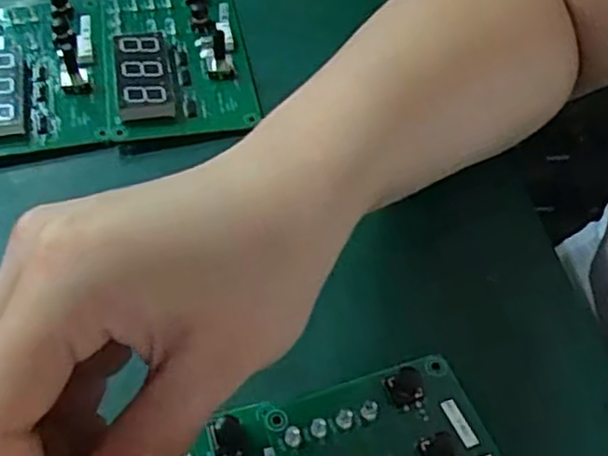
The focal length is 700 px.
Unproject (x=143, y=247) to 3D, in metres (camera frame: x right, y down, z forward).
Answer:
(-0.038, 0.005, 0.164)

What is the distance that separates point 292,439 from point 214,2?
0.878 feet

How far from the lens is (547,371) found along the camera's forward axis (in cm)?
33.4

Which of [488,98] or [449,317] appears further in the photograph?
[449,317]

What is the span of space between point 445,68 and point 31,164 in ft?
0.671

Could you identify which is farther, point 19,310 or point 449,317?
point 449,317

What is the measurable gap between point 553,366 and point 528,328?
0.065 feet

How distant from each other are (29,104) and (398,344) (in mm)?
220

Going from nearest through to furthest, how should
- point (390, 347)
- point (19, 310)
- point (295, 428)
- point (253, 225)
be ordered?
point (19, 310) → point (253, 225) → point (295, 428) → point (390, 347)

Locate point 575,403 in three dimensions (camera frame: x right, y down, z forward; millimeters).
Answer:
(123, 79, 327)

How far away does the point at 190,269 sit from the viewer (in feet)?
0.553

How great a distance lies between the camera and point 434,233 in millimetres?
339

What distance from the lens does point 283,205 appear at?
0.620 ft

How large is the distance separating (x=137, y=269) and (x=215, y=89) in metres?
0.221

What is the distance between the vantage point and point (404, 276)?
1.098 ft

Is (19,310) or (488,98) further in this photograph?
(488,98)

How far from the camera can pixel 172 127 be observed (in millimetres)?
345

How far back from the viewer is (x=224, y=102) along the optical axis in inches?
14.18

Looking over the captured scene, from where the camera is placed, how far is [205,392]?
17.8 centimetres

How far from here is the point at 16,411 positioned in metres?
0.156

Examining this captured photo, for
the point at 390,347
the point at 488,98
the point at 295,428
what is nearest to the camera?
the point at 295,428

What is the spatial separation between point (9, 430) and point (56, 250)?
0.138 feet

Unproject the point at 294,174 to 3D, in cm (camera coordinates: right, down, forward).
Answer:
(-0.3, -1.5, 19.8)
